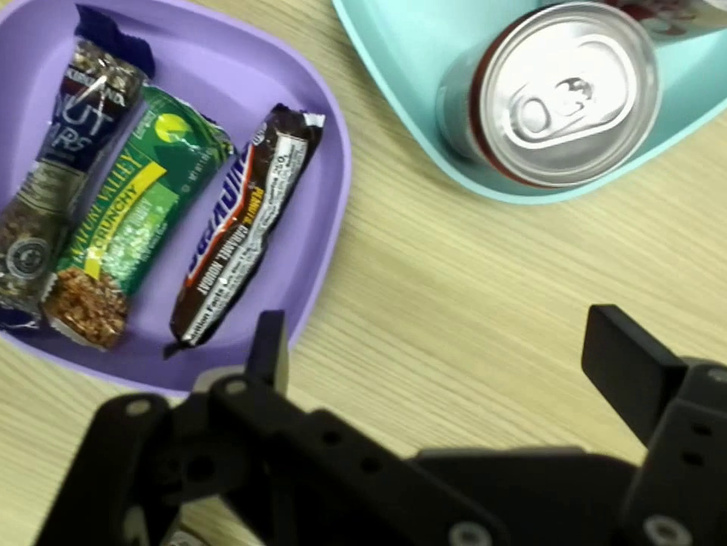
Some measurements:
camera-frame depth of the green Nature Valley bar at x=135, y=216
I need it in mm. around 262mm
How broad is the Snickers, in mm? around 29mm
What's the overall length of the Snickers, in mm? around 126mm
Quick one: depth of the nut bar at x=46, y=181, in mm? around 258mm
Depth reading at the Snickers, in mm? around 262mm
